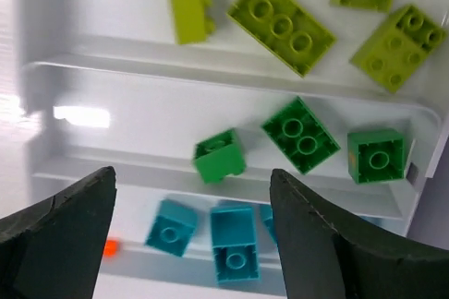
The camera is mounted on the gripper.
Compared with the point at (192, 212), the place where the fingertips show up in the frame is higher.
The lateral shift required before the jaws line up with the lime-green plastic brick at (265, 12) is 4.2 cm right.
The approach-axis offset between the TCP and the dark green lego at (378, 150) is 6.3 cm.
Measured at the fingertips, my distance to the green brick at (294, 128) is 11.5 cm.
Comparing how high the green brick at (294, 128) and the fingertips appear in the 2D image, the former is higher.
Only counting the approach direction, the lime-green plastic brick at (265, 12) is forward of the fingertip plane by 11.4 cm.
